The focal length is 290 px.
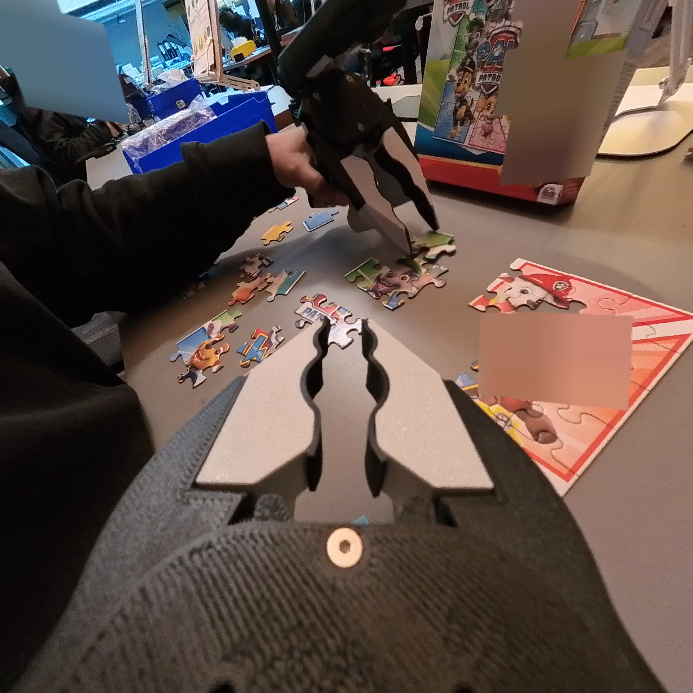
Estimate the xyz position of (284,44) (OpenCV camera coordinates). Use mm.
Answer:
(-505, -2461, 2370)

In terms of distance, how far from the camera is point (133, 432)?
0.243m

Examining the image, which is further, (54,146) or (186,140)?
(54,146)

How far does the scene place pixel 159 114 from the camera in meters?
1.617

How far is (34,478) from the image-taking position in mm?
171

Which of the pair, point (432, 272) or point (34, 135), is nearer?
point (432, 272)

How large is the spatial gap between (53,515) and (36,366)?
119 millimetres

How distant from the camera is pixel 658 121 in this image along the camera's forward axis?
0.306m

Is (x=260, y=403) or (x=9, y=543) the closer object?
(x=260, y=403)

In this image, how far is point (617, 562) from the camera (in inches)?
4.91

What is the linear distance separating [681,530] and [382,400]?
0.152m

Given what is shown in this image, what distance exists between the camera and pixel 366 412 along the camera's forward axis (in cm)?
20.3

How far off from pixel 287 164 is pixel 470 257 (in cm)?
19.9

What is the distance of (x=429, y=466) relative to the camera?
68 millimetres

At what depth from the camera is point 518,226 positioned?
275mm

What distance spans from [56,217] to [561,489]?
0.461 m

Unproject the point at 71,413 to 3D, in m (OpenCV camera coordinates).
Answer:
(-0.200, 0.048, 0.211)

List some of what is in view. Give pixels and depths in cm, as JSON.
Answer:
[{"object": "grey tabletop", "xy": [412, 337], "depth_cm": 23.1}, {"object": "colourful cardboard puzzle box", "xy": [469, 94], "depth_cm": 27.9}]
